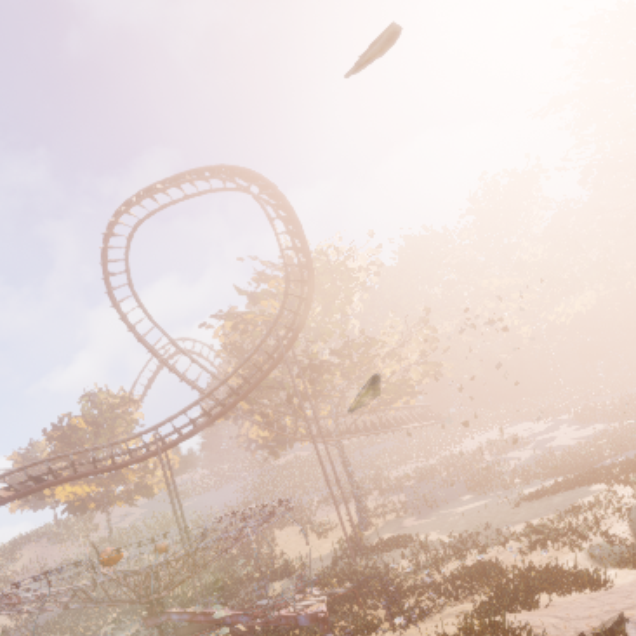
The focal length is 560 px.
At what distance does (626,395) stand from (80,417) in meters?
48.7

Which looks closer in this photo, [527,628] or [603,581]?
[527,628]

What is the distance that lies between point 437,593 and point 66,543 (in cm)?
6015

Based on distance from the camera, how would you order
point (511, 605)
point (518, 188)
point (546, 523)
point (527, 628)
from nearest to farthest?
point (527, 628), point (511, 605), point (546, 523), point (518, 188)

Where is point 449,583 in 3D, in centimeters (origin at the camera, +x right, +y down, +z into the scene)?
(410, 846, 1709)

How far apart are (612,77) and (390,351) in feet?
142

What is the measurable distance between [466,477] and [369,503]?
834cm

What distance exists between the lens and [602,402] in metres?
53.2

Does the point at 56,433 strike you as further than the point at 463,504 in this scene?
Yes

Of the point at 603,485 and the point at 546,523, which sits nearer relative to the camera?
the point at 546,523

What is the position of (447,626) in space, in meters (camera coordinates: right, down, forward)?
(2.97, 7.20, 12.42)

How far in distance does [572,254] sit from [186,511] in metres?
51.4

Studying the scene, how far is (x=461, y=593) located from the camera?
48.5 feet

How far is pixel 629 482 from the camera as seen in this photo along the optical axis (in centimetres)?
2152

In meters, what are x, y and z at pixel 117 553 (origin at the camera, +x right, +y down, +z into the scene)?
(-4.68, 5.52, 12.14)

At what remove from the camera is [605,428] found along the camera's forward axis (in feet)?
152

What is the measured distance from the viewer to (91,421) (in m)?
43.9

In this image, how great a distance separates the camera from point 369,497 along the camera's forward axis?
150 ft

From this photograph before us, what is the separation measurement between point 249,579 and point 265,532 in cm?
1596

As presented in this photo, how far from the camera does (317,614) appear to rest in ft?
50.6

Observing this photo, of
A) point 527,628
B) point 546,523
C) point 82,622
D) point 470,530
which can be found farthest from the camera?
point 82,622

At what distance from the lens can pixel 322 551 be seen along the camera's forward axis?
3446 cm

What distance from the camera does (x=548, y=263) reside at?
60.1 meters
